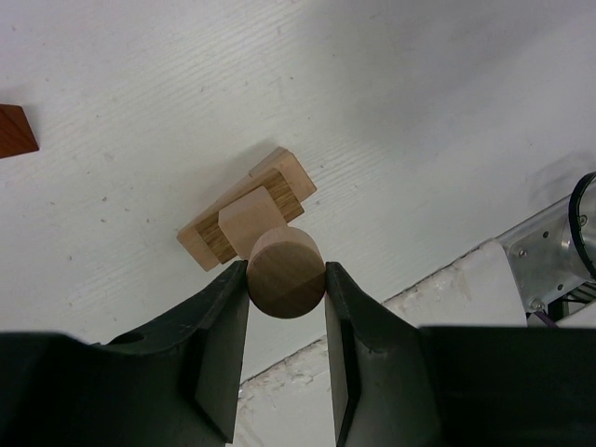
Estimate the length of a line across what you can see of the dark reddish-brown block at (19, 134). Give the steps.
Real size ≈ 3.0 cm
Edge pixels: (19, 106), (19, 155)
Size in the image = 155 - 106 = 49 px
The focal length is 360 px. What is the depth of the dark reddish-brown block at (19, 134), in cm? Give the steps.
Distance from the camera = focal length · real size / size in the image = 360 · 3.0 / 49 = 22.0 cm
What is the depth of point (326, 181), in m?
0.278
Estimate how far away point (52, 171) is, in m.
0.239
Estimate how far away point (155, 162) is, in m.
0.250
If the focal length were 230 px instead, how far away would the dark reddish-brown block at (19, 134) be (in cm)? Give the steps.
Distance from the camera = focal length · real size / size in the image = 230 · 3.0 / 49 = 14.1 cm
